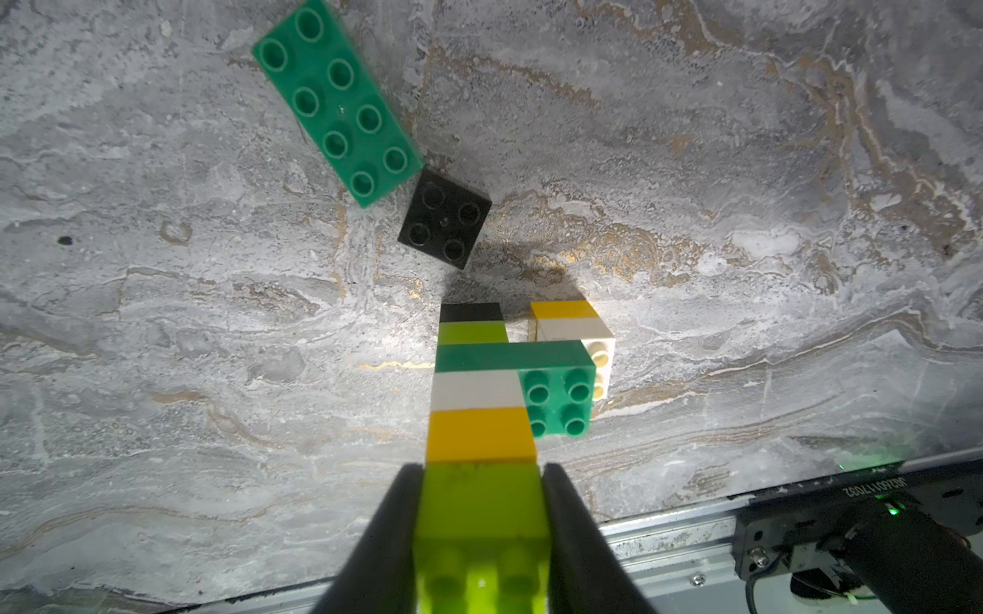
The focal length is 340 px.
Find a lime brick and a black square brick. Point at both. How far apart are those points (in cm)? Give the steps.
Lime brick: at (455, 333), depth ≈ 15.5 cm
Black square brick: at (448, 212), depth ≈ 14.6 cm
Gap across the image ≈ 5.0 cm
Depth gap = 15.5 − 14.6 = 0.9 cm
Straight-line distance = √(gap across the image² + depth gap²) = √(5.0² + 0.9²) = 5.1 cm
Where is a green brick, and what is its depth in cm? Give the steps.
Location: (305, 54)
Opposite edges: (304, 128), (372, 80)
Size in the image = √((372 − 304)² + (128 − 80)²) = 83 px
Real size ≈ 3.1 cm
Depth = focal length × real size / size in the image = 340 × 3.1 / 83 = 12.7 cm
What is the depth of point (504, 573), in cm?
7.2
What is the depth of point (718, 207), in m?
0.172
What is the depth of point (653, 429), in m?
0.225
